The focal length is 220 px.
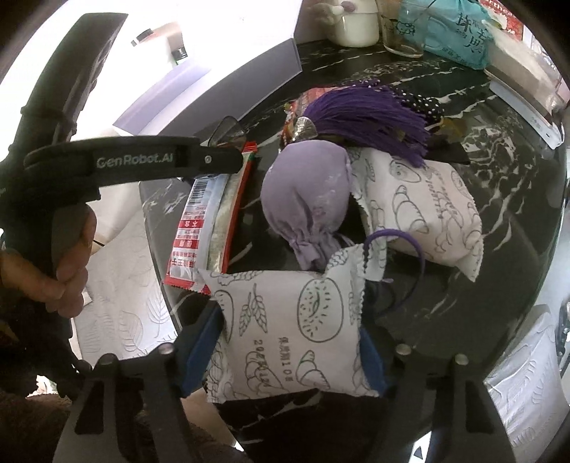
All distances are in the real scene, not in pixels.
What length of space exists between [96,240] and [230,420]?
0.892 metres

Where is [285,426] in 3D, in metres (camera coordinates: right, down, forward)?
(0.002, 0.120, 0.109)

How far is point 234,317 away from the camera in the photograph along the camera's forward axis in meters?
0.099

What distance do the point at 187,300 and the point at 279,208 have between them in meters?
0.104

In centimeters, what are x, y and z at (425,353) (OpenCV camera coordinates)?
(9.0, 6.8, 10.5)

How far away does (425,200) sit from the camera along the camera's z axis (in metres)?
0.088

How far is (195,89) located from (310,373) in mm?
434

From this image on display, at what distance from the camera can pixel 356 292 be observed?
9.0 centimetres

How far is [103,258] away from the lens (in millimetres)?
620

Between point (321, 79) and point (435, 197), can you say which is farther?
point (321, 79)

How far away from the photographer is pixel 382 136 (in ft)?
0.351

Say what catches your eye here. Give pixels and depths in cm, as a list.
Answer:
- white pastry-print packet [289,335]: 9.0 cm

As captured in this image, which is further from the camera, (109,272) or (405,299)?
(109,272)

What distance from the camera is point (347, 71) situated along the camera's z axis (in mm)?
219

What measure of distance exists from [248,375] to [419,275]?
11.9cm

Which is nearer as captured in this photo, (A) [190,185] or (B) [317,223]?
(B) [317,223]

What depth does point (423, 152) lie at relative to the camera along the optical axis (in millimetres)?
106

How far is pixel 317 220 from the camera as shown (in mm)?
112
